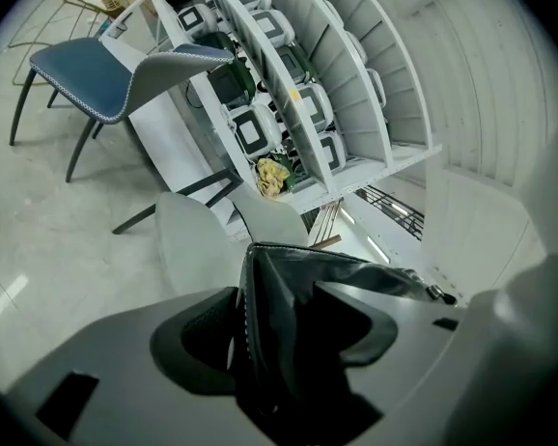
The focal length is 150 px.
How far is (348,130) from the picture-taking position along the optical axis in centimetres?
107.9

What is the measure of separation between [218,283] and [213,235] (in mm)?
202

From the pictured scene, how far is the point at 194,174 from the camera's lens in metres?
1.020

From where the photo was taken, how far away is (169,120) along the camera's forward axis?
33.03 inches

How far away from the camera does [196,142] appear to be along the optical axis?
1167 mm

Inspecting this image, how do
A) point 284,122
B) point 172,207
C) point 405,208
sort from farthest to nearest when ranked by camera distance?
1. point 405,208
2. point 284,122
3. point 172,207

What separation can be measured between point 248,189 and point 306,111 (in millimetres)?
494

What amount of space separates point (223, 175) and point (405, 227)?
4.848 metres

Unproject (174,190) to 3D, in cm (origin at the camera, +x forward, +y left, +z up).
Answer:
(77.7, 65.5, 20.0)

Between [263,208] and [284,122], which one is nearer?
[263,208]

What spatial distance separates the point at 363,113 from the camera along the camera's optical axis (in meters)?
0.743

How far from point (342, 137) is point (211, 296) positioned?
1.558 m

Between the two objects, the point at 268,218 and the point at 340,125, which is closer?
the point at 268,218

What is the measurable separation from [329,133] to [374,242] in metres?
4.557

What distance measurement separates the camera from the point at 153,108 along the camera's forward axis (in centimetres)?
68.4

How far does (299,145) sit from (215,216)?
0.976m

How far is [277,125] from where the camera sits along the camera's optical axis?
2.580 feet

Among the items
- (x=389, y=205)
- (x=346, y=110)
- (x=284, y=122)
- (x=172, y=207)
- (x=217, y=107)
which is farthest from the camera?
(x=389, y=205)

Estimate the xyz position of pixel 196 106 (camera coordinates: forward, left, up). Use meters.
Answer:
(1.088, 0.816, 1.169)

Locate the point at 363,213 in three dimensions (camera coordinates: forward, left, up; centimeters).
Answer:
(504.2, -313.2, 31.9)

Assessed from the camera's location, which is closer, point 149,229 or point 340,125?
point 149,229

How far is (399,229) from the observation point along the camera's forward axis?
3.641m

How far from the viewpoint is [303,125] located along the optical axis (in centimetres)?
65.2
